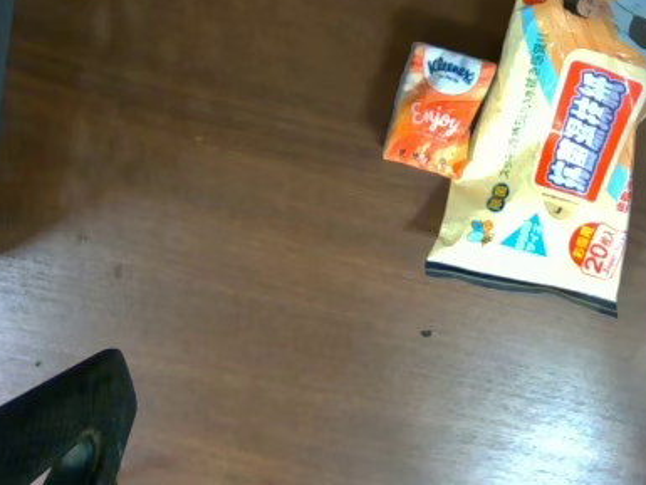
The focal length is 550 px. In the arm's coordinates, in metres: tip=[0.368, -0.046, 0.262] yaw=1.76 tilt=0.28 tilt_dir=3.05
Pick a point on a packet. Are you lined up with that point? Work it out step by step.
Packet: at (621, 20)
Spot straight below the gripper: (372, 158)
Gap right in the image ~ 0.140 m
Gap up in the image ~ 0.085 m
Image right, in the arm's axes = (cos(yaw), sin(yaw)) = (cos(1.76), sin(1.76)) = (-0.188, 0.982)
Image up, in the arm's axes = (-sin(yaw), cos(yaw)) = (-0.982, -0.188)
Move = gap right * image right + gap up * image up = 0.140 * (-0.188, 0.982) + 0.085 * (-0.982, -0.188) = (-0.110, 0.122) m
New position = tip + move = (0.368, -0.046) + (-0.110, 0.122) = (0.258, 0.076) m
Distance to move = sqrt((-0.110)**2 + 0.122**2) = 0.164 m
Lined up (within 0.02 m)? 0.164 >= 0.02, so no
